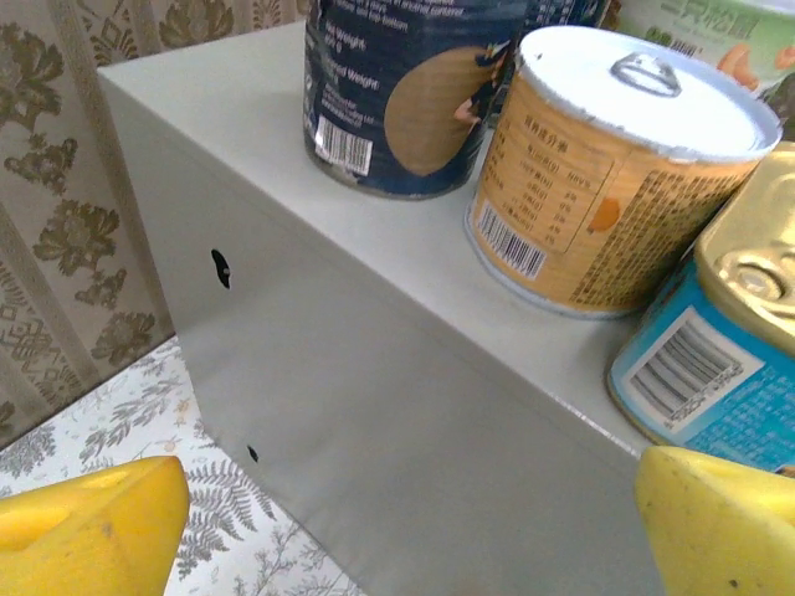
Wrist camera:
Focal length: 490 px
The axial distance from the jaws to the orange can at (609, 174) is 0.053 meters.
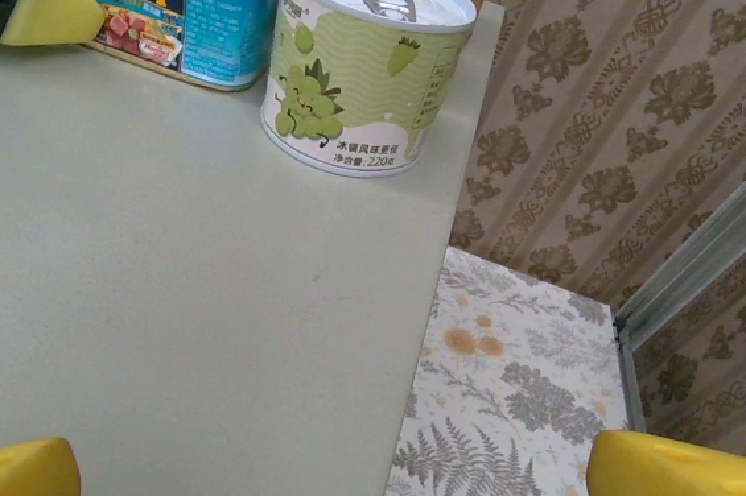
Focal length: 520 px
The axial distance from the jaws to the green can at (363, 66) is 0.120 meters.
